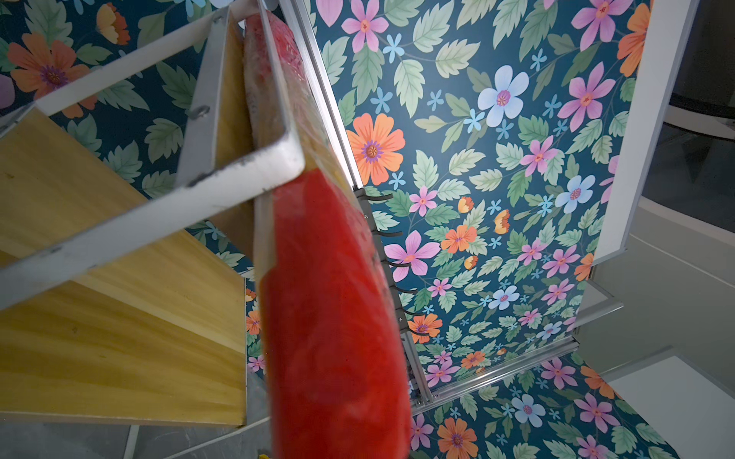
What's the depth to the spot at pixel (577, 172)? ~54.3cm
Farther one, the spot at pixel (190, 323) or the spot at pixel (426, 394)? the spot at pixel (426, 394)
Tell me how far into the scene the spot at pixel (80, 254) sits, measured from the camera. ~7.8cm
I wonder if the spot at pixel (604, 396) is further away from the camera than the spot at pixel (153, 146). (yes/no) yes
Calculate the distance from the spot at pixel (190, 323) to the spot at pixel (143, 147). ~28.2cm
